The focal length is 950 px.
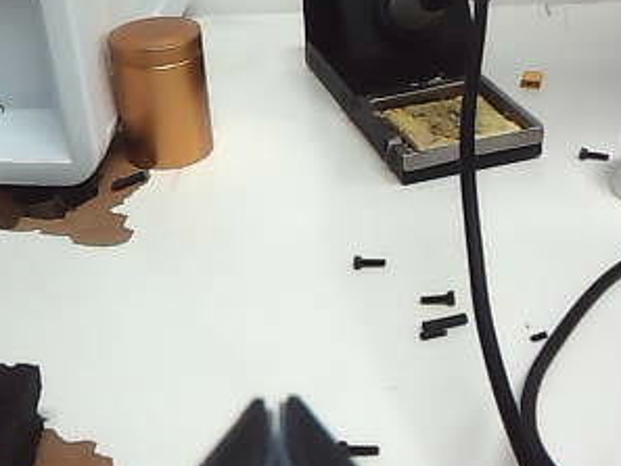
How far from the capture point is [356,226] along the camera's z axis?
0.42 m

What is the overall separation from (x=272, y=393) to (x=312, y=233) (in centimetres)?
10.0

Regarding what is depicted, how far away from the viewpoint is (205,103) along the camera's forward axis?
0.47 metres

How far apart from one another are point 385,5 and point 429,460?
0.27 metres

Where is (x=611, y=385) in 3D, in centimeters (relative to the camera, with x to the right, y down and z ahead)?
(10.3, 5.2, 33.7)

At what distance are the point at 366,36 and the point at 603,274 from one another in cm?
19.3

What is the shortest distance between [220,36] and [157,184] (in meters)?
0.18

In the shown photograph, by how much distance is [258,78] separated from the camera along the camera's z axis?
553 mm

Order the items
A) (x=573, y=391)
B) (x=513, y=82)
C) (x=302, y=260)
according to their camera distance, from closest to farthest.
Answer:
(x=573, y=391) < (x=302, y=260) < (x=513, y=82)

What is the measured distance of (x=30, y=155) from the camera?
17.80 inches

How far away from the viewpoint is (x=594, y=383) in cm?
33.8

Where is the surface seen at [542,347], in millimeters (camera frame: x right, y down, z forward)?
(83, 41, 349)

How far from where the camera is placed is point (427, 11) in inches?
19.31

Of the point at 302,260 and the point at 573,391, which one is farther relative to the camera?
the point at 302,260

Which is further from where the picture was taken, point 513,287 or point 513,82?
point 513,82

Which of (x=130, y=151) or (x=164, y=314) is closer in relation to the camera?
(x=164, y=314)

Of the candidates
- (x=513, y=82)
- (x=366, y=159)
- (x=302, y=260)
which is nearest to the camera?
(x=302, y=260)

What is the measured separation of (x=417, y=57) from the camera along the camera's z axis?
0.51m

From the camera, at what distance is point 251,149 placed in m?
0.48

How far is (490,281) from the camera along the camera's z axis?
38.9cm

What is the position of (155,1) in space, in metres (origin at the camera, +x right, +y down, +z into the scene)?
(-0.090, -0.136, 0.545)

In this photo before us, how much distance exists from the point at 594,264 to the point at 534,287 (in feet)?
0.10

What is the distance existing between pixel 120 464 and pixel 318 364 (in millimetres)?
79
